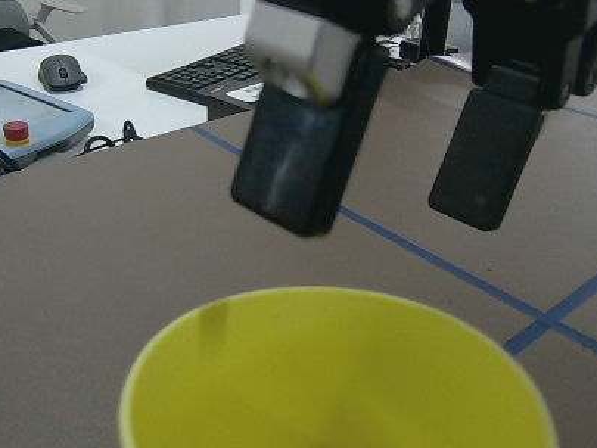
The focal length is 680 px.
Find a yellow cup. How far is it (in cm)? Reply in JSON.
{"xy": [299, 420], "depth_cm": 15.3}
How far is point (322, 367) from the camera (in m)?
0.152
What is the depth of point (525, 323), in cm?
44.3
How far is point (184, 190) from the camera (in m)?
0.578
